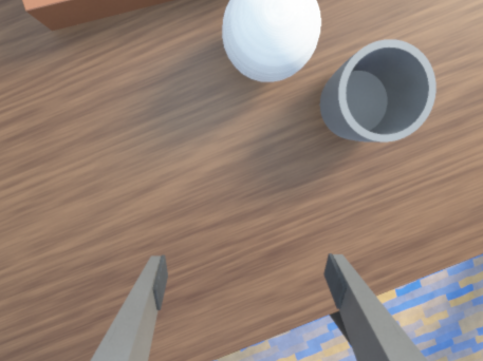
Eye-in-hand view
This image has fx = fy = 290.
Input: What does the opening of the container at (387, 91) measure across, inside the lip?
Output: 2.1 inches
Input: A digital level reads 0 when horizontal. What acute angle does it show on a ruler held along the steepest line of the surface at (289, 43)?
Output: 36 degrees
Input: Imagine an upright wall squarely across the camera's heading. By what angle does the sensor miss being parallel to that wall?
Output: 83 degrees
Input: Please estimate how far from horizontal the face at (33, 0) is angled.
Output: 0 degrees
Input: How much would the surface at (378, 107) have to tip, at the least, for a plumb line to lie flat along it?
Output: 90 degrees
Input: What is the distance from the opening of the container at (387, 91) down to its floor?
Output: 1.6 inches
